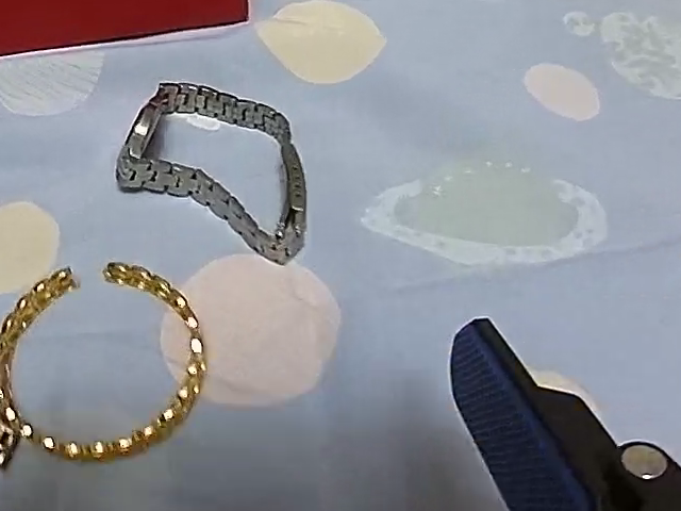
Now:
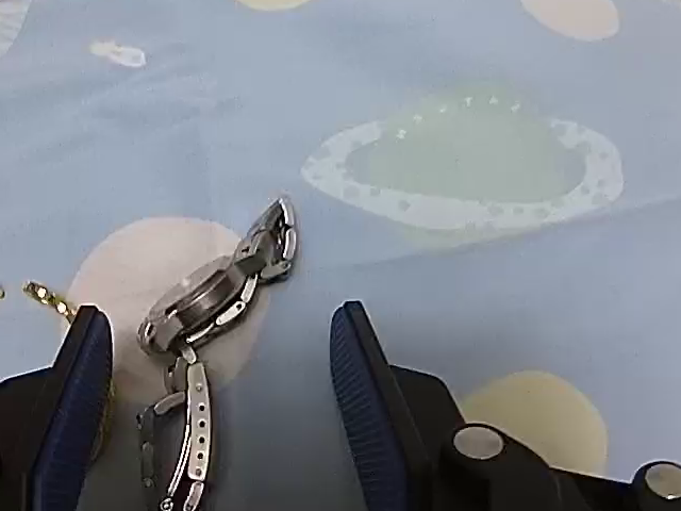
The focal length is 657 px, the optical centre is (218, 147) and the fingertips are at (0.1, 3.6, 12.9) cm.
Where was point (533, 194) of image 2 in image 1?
[539, 238]
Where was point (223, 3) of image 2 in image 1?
[281, 74]
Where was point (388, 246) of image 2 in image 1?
[430, 274]
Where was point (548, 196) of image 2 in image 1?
[550, 240]
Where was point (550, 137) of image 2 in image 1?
[552, 194]
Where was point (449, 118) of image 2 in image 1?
[473, 178]
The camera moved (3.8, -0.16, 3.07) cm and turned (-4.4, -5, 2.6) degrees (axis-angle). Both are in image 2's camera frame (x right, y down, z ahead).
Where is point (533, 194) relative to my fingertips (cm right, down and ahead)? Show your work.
In image 1: (539, 238)
Lens distortion: too large to triangulate
Estimated depth ≈ 13.5 cm
Right of the camera ≈ 7.1 cm
Down from the camera ≈ 1.0 cm
From the fingertips = (right, down, depth) − fingertips = (7.1, 1.0, 13.5) − (0.1, 3.6, 12.9) = (7.0, -2.6, 0.6) cm
If I closed now, would that point be between the fingertips? no
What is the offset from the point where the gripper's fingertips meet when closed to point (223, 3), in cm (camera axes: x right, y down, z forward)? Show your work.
In image 1: (281, 74)
Lens distortion: small
Corrected for the turn = (281, 74) rotated by (4.4, 5, -2.6) degrees = (336, 17)
Disparity in x = 336 − 223 = 113 px
Pixels from centre = 336 − 218 = 118 px
Depth = (focal length × move right − pixels from centre × move ahead) / disparity = (657 × 3.8 − 118 × 3.07) / 113 = (2496.6 − 362.26) / 113 = 2134.34 / 113 = 18.9 cm
Right of the camera = (x − centre x) × depth / focal length = (223 − 218) × 18.9 / 657 = 0.1 cm
Down from the camera = (y − centre y) × depth / focal length = (3 − 147) × 18.9 / 657 = -4.1 cm
From the fingertips = (right, down, depth) − fingertips = (0.1, -4.1, 18.9) − (0.1, 3.6, 12.9) = (0.0, -7.7, 6.0) cm
If I closed now, would that point be between the fingertips? no
